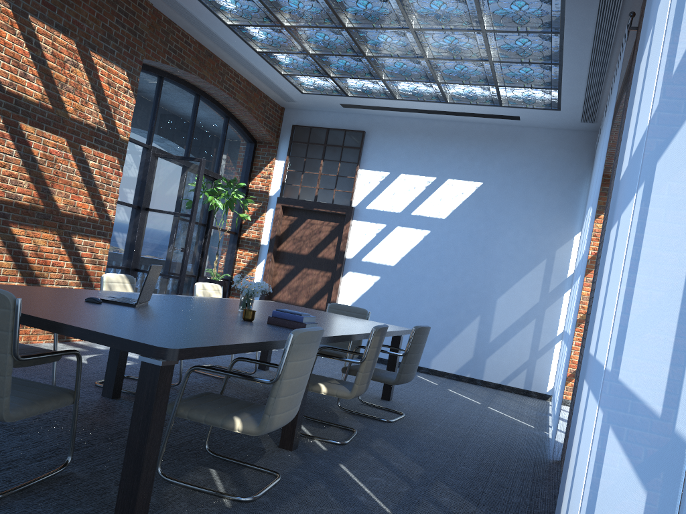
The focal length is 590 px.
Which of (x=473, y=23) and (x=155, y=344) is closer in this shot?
(x=155, y=344)

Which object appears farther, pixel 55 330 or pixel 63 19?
pixel 63 19

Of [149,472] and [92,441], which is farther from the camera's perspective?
[92,441]

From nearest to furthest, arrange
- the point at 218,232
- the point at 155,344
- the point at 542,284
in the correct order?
the point at 155,344
the point at 542,284
the point at 218,232

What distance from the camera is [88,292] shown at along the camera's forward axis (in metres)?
4.18

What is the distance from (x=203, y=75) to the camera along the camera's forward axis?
8107 mm

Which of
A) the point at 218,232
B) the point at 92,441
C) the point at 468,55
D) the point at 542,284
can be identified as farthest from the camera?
the point at 218,232

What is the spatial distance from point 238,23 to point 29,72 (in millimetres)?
2535

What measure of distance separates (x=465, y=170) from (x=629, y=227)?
741 centimetres

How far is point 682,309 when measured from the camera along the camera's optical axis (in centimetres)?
98

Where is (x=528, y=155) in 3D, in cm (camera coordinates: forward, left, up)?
(897, -280, 189)

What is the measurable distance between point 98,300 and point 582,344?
3.74 metres

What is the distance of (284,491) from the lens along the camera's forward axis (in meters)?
3.28

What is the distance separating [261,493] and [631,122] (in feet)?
8.63

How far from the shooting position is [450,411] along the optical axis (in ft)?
21.3

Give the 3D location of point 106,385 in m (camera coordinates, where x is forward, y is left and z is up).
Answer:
(4.57, 1.82, -0.81)

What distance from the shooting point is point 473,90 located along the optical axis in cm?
794

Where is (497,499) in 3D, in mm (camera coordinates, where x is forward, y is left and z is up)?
(3791, -986, -1400)

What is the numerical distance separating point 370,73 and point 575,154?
3287mm

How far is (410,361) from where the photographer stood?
545cm

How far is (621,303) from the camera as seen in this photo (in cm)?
190

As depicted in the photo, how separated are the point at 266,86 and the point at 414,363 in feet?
18.6

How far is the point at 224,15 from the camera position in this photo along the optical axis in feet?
22.7
